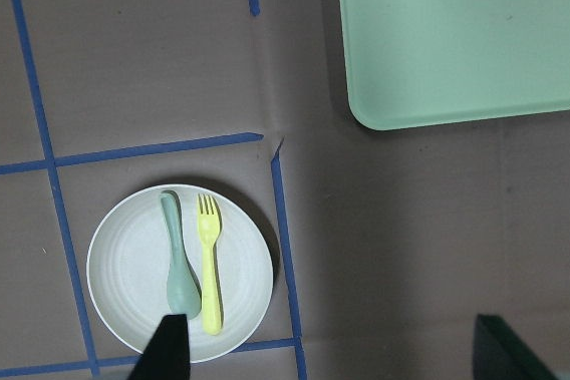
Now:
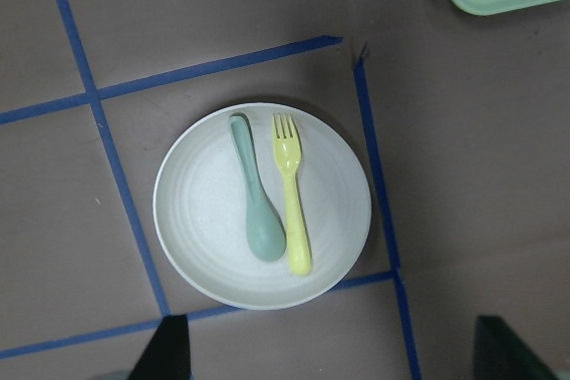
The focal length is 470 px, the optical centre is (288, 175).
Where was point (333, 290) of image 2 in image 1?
[240, 350]
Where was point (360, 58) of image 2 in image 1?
[277, 153]
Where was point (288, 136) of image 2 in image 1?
[210, 213]
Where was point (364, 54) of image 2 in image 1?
[280, 150]
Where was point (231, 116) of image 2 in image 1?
[162, 192]
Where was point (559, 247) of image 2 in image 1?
[444, 333]
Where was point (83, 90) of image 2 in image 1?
[43, 157]
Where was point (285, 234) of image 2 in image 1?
[201, 296]
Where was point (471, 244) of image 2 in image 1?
[366, 322]
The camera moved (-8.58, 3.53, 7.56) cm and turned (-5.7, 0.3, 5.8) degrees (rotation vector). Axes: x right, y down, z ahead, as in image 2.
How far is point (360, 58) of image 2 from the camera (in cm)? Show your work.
Same point in image 1: (277, 153)
Lens distortion: small
With the camera's turn undone = (277, 153) rotated by (5.7, -0.3, -5.8) degrees = (270, 107)
Disparity in x = 270 - 360 = -90 px
Pixels from centre = 270 - 288 = -18 px
Depth = (focal length × move right - pixels from centre × move ahead) / disparity = (470 × (-8.58) - (-18) × 7.56) / (-90) = (-4032.6 - (-136.08)) / (-90) = -3896.52 / (-90) = 43.3 cm
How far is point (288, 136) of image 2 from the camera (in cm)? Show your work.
Same point in image 1: (210, 213)
Lens distortion: small
With the camera's turn undone = (210, 213) rotated by (5.7, -0.3, -5.8) degrees = (210, 174)
Disparity in x = 210 - 288 = -78 px
Pixels from centre = 210 - 288 = -78 px
Depth = (focal length × move right - pixels from centre × move ahead) / disparity = (470 × (-8.58) - (-78) × 7.56) / (-78) = (-4032.6 - (-589.68)) / (-78) = -3442.92 / (-78) = 44.1 cm
